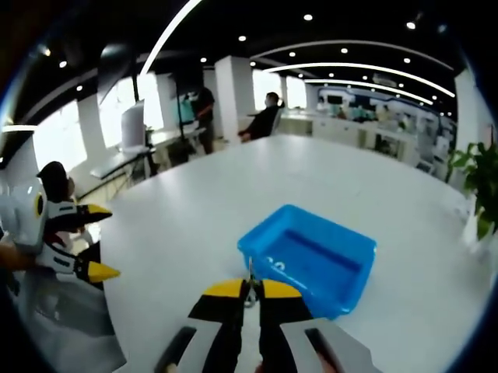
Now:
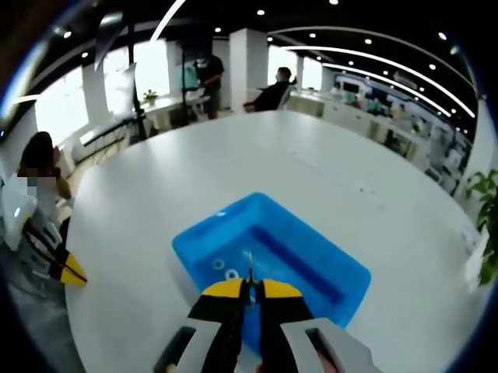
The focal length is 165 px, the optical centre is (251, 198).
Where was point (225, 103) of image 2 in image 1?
[218, 133]
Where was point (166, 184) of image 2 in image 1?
[200, 210]
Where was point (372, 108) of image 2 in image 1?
[357, 116]
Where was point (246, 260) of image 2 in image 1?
[285, 256]
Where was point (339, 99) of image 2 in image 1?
[325, 113]
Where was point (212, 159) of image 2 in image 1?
[234, 186]
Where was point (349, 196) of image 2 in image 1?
[350, 200]
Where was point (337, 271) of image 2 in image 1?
[352, 247]
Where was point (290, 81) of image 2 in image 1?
[279, 105]
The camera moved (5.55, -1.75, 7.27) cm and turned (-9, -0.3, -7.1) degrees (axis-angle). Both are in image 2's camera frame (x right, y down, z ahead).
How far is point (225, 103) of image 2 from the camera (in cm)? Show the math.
Same point in image 1: (218, 133)
Lens distortion: too large to triangulate
Depth ≈ 369.2 cm
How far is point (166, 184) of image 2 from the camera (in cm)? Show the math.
Same point in image 1: (200, 210)
Lens distortion: too large to triangulate
Depth ≈ 31.0 cm
